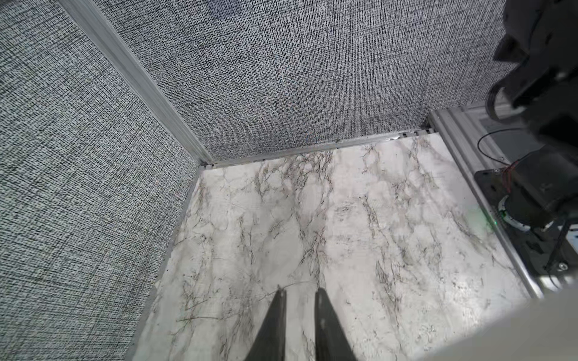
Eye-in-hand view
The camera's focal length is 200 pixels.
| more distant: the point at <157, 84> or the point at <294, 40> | the point at <157, 84> |
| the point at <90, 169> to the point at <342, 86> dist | 57.0 cm |
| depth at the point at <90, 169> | 39.0 cm |
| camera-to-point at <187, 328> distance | 38.9 cm |
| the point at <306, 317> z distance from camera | 35.6 cm |
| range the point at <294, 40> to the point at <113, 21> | 37.2 cm |
